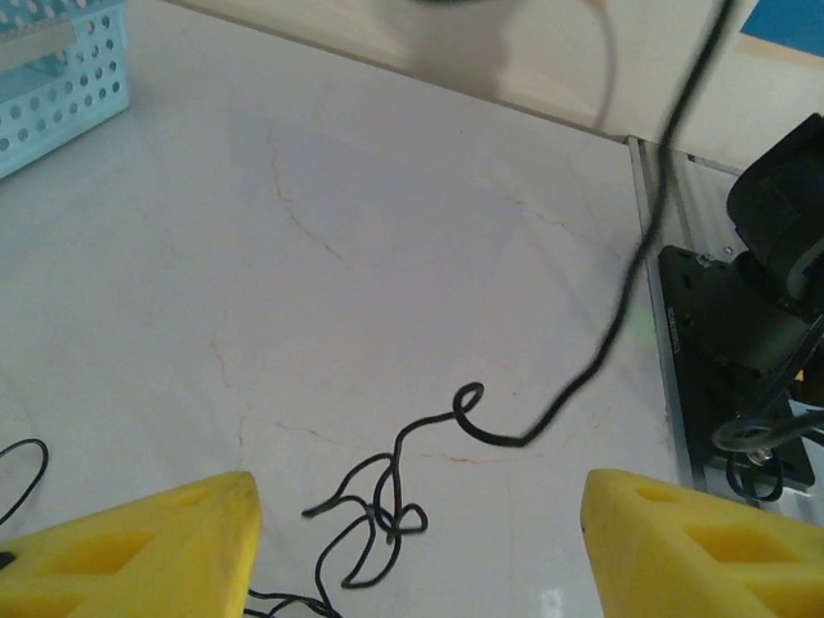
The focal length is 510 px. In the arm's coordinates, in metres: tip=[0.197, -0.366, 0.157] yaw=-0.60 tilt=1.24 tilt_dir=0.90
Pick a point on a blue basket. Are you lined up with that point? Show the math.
Blue basket: at (67, 90)
Going straight down, the gripper lands: below the image
Gap right in the image ≈ -0.224 m
Gap up in the image ≈ 0.301 m
Image right, in the arm's axes = (cos(yaw), sin(yaw)) = (cos(-0.60), sin(-0.60)) = (0.825, -0.565)
Image up, in the arm's axes = (-sin(yaw), cos(yaw)) = (0.565, 0.825)
Move = gap right * image right + gap up * image up = -0.224 * (0.825, -0.565) + 0.301 * (0.565, 0.825) = (-0.015, 0.375) m
Goal = tip + move = (0.197, -0.366) + (-0.015, 0.375) = (0.182, 0.009) m
Length of the move = sqrt((-0.015)^2 + 0.375^2) = 0.375 m
Lined up (within 0.02 m)? 0.375 >= 0.02, so no
